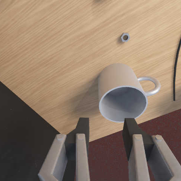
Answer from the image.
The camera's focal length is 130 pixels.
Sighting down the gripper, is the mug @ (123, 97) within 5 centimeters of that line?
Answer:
No.
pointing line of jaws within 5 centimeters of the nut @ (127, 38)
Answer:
No.
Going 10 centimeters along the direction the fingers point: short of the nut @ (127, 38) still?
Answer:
Yes.
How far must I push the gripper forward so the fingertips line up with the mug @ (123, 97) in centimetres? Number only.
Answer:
19.0
